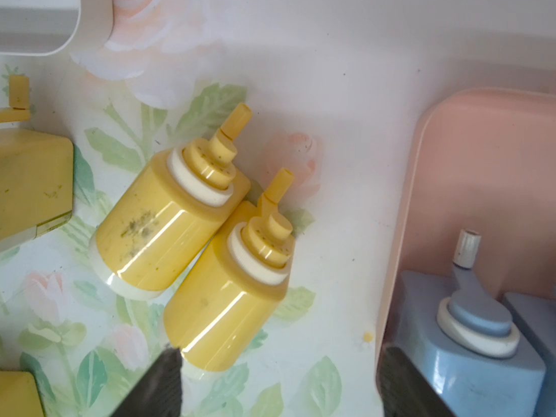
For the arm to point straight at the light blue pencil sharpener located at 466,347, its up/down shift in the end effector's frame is 5 centimeters down.
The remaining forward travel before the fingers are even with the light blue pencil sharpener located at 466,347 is 4 centimeters.
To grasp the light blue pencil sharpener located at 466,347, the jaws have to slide right.
